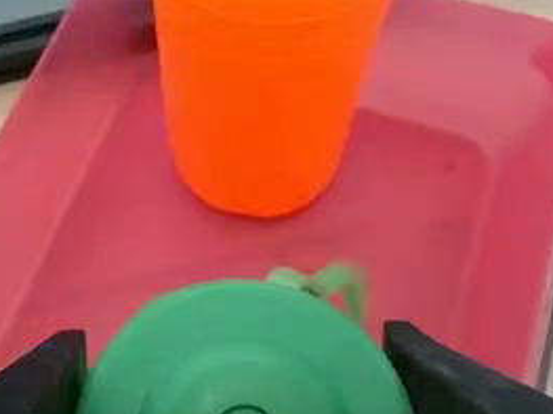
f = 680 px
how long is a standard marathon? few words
About 42.2 km
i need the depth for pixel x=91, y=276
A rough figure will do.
282mm
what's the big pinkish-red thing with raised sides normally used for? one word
Holding
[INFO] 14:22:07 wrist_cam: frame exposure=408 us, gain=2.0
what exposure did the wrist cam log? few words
408 us
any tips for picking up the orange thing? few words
Grip the sides gently, keep it upright.
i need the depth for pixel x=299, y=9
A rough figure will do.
190mm
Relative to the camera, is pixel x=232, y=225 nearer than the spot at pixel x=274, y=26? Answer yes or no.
no
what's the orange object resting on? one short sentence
It's resting in a pinkish-red plastic tray.
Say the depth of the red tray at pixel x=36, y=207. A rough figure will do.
276mm
